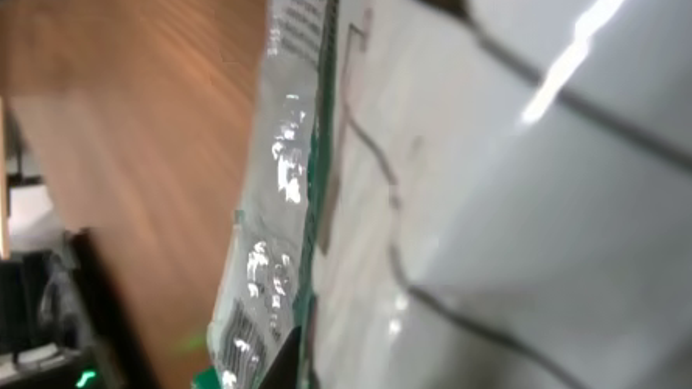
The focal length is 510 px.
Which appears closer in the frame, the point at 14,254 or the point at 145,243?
the point at 145,243

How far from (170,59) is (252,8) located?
81mm

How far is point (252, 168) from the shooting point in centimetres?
19.2

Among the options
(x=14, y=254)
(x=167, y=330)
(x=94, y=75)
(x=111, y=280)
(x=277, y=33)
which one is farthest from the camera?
(x=14, y=254)

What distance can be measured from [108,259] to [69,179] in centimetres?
11.8

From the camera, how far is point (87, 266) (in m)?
0.392

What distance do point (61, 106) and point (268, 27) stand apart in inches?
13.63

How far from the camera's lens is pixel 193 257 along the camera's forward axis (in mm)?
253

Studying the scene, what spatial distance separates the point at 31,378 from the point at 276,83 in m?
0.264

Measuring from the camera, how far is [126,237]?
33.7 cm

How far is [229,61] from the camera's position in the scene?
19.8 cm

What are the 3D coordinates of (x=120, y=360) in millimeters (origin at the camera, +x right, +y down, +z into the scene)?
(-154, 112, 345)

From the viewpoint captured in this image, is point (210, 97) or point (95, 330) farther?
point (95, 330)

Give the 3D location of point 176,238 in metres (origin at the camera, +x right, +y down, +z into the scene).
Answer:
(-0.090, 0.023, 0.268)

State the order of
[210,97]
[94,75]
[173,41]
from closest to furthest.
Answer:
[210,97] < [173,41] < [94,75]

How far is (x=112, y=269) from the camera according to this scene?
1.228ft

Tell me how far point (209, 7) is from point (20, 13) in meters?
0.472

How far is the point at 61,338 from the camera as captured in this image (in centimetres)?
36.8

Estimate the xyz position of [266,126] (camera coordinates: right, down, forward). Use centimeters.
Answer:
(-2.9, -2.5, 18.2)

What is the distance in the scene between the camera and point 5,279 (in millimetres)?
2136

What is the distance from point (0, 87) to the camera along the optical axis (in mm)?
689

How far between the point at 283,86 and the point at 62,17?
32.9 centimetres

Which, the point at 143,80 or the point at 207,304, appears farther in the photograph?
the point at 143,80
